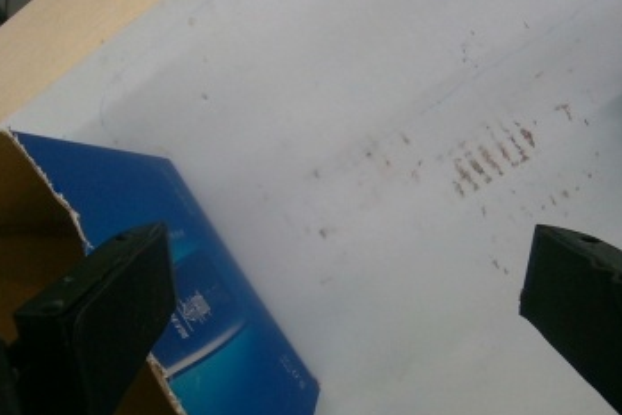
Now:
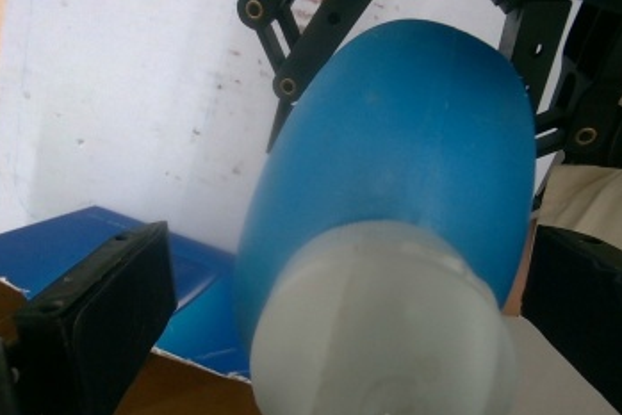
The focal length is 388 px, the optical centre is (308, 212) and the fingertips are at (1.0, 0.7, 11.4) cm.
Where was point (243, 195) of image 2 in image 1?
[313, 259]
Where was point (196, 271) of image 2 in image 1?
[231, 307]
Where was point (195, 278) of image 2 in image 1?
[228, 316]
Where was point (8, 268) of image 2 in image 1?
[81, 199]
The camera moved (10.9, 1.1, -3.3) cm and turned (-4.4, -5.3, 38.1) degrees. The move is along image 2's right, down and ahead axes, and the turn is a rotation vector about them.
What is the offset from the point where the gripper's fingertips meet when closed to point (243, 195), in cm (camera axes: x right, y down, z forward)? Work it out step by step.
Same point in image 1: (313, 259)
Lens distortion: small
Without the rotation = (313, 259) rotated by (4.4, 5.3, -38.1) degrees = (365, 207)
Disparity in x = 365 - 243 = 122 px
Pixels from centre = 365 - 308 = 57 px
Depth = (focal length * move right - pixels from centre * move ahead) / disparity = (388 * 10.9 - 57 * (-3.3)) / 122 = (4229.2 - (-188.1)) / 122 = 4417.3 / 122 = 36.2 cm
Right of the camera = (x - centre x) * depth / focal length = (243 - 308) * 36.2 / 388 = -6.1 cm
Down from the camera = (y - centre y) * depth / focal length = (195 - 212) * 36.2 / 388 = -1.6 cm
Offset = (right, down, depth) - fingertips = (-6.1, -1.6, 36.2) - (1.0, 0.7, 11.4) = (-7.1, -2.3, 24.8) cm
Is that point where the fingertips would close? no
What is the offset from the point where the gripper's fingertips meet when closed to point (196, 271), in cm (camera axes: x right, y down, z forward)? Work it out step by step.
Same point in image 1: (231, 307)
Lens distortion: small
Without the rotation = (231, 307) rotated by (4.4, 5.3, -38.1) degrees = (330, 293)
Disparity in x = 330 - 196 = 134 px
Pixels from centre = 330 - 308 = 22 px
Depth = (focal length * move right - pixels from centre * move ahead) / disparity = (388 * 10.9 - 22 * (-3.3)) / 134 = (4229.2 - (-72.6)) / 134 = 4301.8 / 134 = 32.1 cm
Right of the camera = (x - centre x) * depth / focal length = (196 - 308) * 32.1 / 388 = -9.3 cm
Down from the camera = (y - centre y) * depth / focal length = (271 - 212) * 32.1 / 388 = 4.9 cm
Offset = (right, down, depth) - fingertips = (-9.3, 4.9, 32.1) - (1.0, 0.7, 11.4) = (-10.3, 4.2, 20.7) cm
Is that point where the fingertips would close? no
